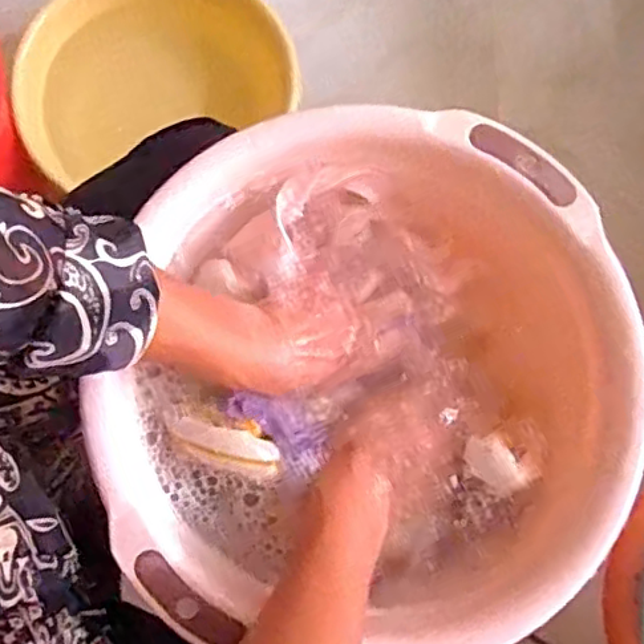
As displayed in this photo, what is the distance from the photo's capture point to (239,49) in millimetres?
1005

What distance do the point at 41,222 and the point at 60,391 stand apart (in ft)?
0.639

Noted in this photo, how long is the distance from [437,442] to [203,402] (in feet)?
0.542

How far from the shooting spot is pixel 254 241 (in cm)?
55.1

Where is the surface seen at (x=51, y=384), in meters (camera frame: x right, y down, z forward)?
(-0.195, 0.045, 0.531)

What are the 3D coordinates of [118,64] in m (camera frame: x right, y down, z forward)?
(-0.281, -0.356, 0.996)

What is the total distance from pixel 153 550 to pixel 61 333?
6.73 inches

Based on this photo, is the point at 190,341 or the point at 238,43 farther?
the point at 238,43

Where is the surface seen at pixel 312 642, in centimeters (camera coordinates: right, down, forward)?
(-0.6, 17.5, 42.2)

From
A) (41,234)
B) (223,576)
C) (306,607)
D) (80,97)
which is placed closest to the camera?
(41,234)

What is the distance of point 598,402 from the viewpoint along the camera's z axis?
0.531 metres

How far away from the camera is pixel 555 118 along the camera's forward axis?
1.198 m

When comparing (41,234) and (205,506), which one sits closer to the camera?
(41,234)

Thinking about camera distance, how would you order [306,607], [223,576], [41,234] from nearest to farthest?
[41,234] < [306,607] < [223,576]

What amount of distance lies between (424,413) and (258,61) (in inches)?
25.75

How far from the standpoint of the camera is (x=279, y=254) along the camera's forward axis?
0.547 metres

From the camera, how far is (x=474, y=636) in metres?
0.482

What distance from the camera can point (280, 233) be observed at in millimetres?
550

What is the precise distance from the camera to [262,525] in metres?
0.518

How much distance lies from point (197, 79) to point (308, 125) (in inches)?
21.80

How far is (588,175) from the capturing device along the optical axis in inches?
46.70

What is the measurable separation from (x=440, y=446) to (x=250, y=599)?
162 mm
